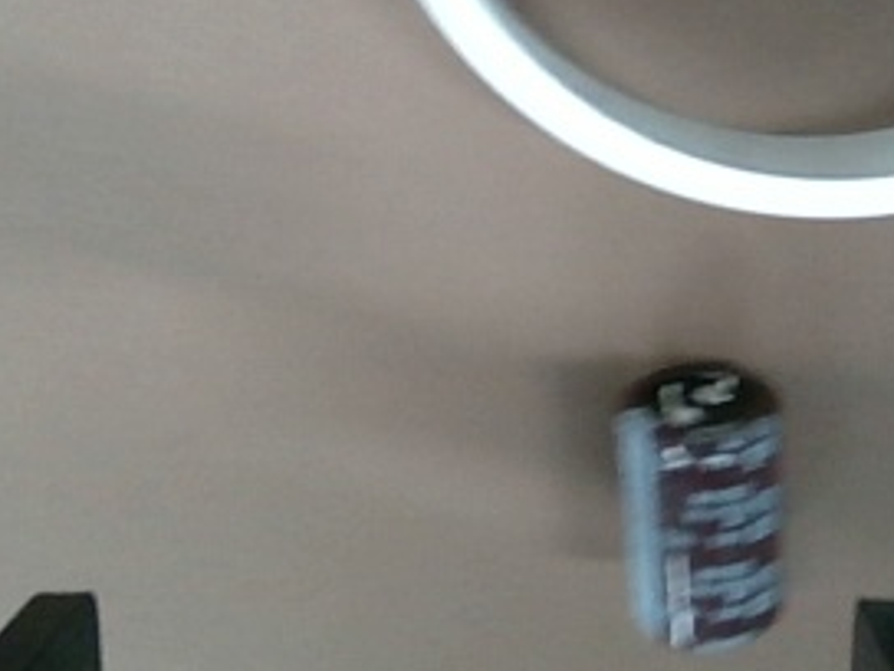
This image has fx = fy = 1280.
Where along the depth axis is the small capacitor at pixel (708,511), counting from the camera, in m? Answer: 0.231 meters
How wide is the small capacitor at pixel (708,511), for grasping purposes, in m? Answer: 0.030 meters
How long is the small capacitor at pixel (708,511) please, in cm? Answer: 5.3 centimeters
